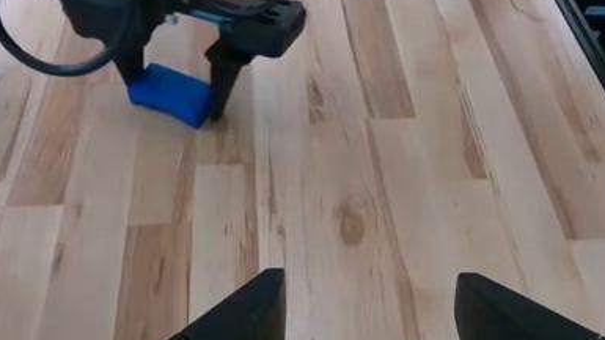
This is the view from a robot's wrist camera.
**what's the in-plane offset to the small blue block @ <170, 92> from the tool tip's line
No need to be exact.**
left: 13 centimeters, up: 1 centimeter

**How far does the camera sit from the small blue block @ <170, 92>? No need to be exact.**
approximately 39 centimeters

